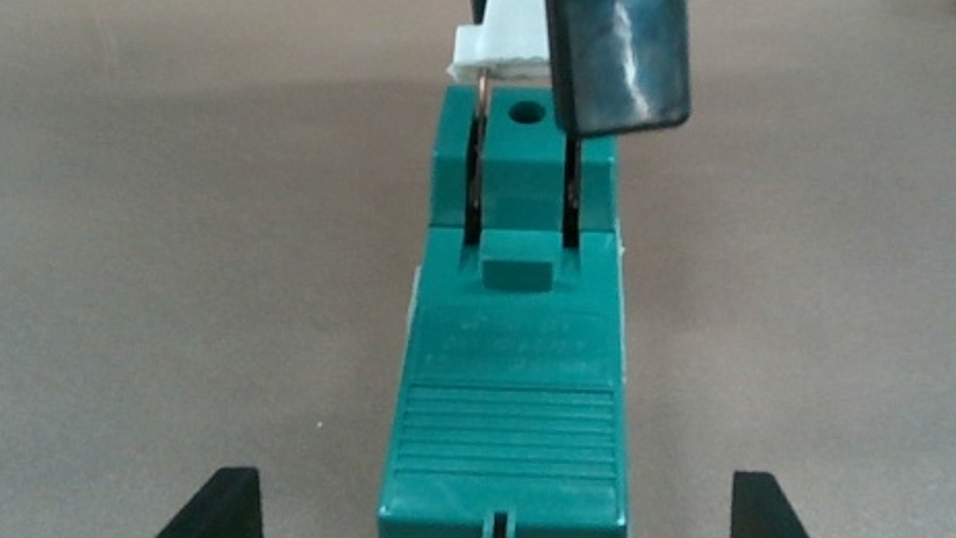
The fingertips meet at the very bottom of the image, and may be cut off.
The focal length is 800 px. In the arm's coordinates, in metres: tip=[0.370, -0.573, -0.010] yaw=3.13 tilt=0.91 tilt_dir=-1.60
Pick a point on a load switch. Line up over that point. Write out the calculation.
Load switch: pixel (507, 374)
Going straight down, the gripper lands at: (496, 517)
Gap right in the image ≈ 0.003 m
Gap up in the image ≈ 0.011 m
Image right, in the arm's axes = (cos(yaw), sin(yaw)) = (cos(3.13), sin(3.13)) = (-1.000, 0.012)
Image up, in the arm's axes = (-sin(yaw), cos(yaw)) = (-0.012, -1.000)
Move = gap right · image right + gap up · image up = 0.003 · (-1.000, 0.012) + 0.011 · (-0.012, -1.000) = (-0.003, -0.011) m
Target = tip + move = (0.370, -0.573) + (-0.003, -0.011) = (0.367, -0.584) m
Distance to move = √((-0.003)² + (-0.011)²) = 0.011 m
Lined up already (within 0.02 m)? 0.011 < 0.02, so yes
